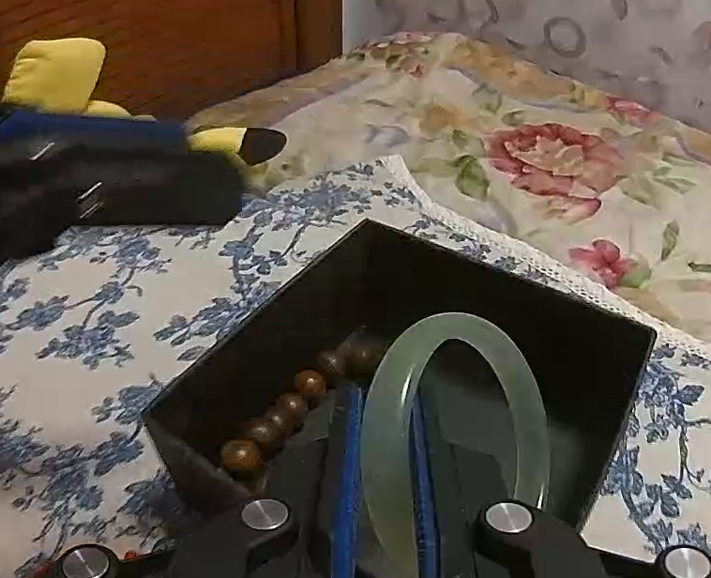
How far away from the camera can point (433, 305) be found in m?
0.24

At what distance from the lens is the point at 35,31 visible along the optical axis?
2.423 ft

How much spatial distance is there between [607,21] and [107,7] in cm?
155.7

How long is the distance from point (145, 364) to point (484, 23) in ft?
6.57

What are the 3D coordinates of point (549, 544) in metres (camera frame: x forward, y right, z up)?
(0.074, 0.027, -0.037)

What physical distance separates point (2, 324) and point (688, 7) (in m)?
1.94

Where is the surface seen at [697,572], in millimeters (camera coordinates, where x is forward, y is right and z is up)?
(62, 46, -39)

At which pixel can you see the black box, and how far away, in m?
(613,368), 0.204 m

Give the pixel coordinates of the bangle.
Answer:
[454,433]

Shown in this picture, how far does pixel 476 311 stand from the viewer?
231 millimetres

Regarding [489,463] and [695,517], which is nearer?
[489,463]

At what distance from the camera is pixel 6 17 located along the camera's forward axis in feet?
2.24

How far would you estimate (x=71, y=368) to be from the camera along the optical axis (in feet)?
0.85

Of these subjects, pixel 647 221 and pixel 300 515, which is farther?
pixel 647 221

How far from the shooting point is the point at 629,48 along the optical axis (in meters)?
1.66

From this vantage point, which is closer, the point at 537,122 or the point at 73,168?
the point at 73,168

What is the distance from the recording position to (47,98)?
1.809 feet

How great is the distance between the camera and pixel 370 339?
0.863 ft

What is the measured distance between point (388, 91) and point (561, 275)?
59.2 centimetres
